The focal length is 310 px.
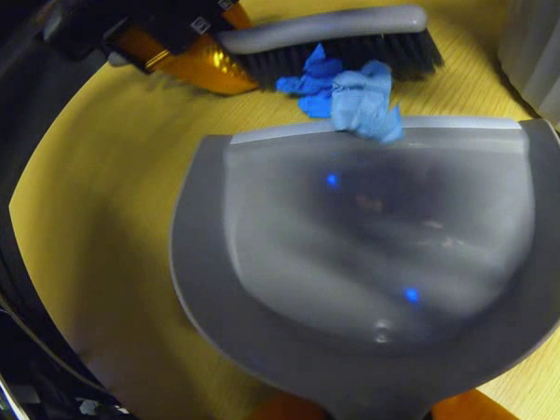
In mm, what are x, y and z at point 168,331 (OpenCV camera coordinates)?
(-80, 85, 173)

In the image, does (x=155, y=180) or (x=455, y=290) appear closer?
(x=455, y=290)

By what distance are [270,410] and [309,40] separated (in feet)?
0.668

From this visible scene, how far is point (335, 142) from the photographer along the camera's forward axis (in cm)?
15.6

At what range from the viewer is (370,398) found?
0.086 metres

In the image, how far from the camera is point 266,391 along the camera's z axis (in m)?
0.136

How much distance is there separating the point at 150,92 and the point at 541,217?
1.181 feet

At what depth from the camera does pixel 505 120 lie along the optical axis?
0.121m

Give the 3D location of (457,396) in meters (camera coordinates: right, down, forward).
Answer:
(0.058, 0.076, 0.072)

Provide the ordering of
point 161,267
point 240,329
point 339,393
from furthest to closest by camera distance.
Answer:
point 161,267, point 240,329, point 339,393

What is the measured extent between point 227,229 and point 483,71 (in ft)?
0.687

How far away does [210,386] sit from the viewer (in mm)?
150

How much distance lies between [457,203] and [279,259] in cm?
9.6

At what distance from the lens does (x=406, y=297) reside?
0.122 meters

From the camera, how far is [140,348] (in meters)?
0.179

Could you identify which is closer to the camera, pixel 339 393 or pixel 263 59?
pixel 339 393

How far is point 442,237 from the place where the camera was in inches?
4.91

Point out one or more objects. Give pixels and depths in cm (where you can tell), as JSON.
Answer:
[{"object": "dustpan", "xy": [381, 249], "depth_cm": 13.4}, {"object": "broom", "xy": [334, 44], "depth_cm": 15.2}, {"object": "blue trash", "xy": [353, 95]}]
